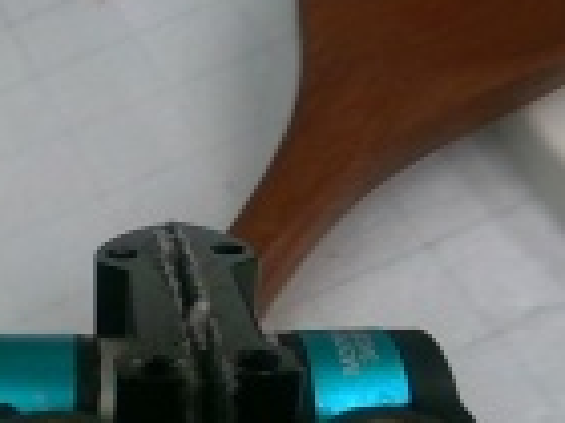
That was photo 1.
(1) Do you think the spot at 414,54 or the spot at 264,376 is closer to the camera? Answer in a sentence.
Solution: The nearer one is the spot at 264,376.
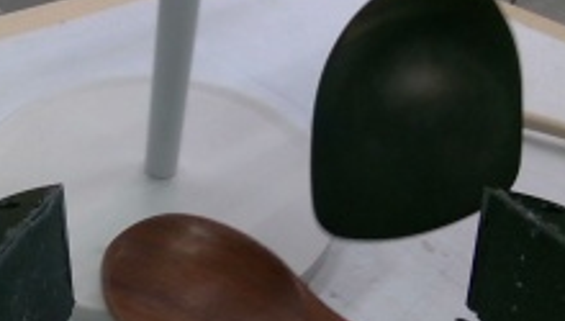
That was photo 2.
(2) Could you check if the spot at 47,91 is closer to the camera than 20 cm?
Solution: no
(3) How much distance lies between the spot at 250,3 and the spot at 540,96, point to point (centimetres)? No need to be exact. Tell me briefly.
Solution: Best guess: 27 cm.
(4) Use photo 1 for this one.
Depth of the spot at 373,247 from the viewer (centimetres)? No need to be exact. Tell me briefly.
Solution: Somewhere near 17 cm.
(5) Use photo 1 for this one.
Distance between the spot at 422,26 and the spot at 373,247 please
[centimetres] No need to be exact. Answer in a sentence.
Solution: It's about 4 cm.
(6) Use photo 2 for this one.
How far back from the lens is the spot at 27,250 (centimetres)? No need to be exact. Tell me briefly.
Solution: Estimated at 8 cm.
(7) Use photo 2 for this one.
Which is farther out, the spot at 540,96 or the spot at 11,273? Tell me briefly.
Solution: the spot at 540,96
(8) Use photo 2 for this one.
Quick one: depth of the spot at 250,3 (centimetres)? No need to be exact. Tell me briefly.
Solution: Around 55 cm.
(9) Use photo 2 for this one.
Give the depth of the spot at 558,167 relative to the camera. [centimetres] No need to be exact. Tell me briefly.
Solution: 42 cm.
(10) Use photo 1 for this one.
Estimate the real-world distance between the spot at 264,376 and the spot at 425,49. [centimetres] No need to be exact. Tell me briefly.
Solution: About 10 cm, straight-line.
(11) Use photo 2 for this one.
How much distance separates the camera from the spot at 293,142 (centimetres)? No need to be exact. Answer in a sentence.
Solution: The camera is 37 cm from the spot at 293,142.
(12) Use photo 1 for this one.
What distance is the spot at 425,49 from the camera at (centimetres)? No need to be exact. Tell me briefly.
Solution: Estimated at 16 cm.
